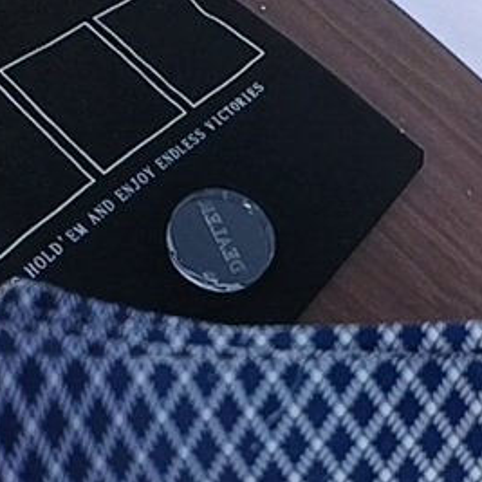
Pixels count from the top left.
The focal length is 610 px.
Input: Let's figure out how wide the black-silver disc seen at (219, 235) is.
Output: 60 millimetres, roughly.
Input: Tell me how far into the scene the black-silver disc seen at (219, 235) sits, measured from the camera.
Output: Roughly 330 millimetres.
